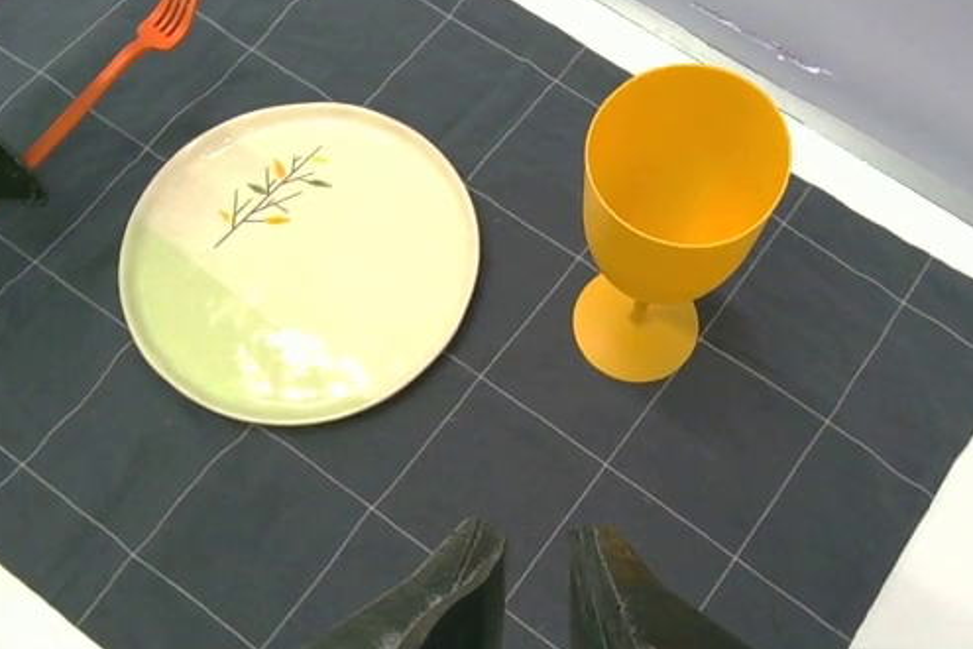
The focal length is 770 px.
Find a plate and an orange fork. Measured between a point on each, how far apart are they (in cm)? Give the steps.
Plate: at (301, 246), depth ~ 46.1 cm
Orange fork: at (166, 26), depth ~ 44.6 cm
Offset in the image plane ~ 14.7 cm
Depth offset = 46.1 - 44.6 = 1.5 cm
Total distance = sqrt(offset in the image plane**2 + depth offset**2) = sqrt(14.7**2 + 1.5**2) = 14.8 cm
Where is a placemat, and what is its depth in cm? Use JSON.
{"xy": [773, 478], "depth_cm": 43.4}
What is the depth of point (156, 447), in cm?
43.0
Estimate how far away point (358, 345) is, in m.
0.444
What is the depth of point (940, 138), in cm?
48.6
